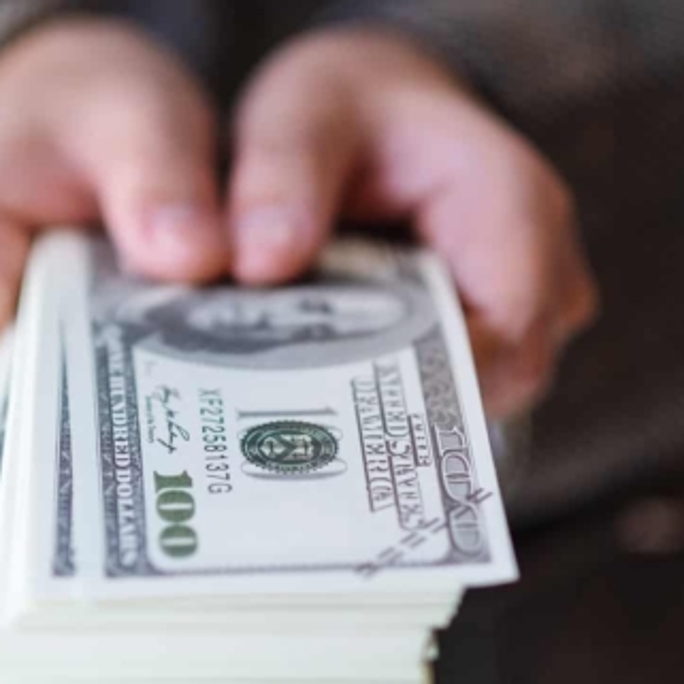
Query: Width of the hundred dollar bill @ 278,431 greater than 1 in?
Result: Yes
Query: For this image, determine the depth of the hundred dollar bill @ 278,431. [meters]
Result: 0.313
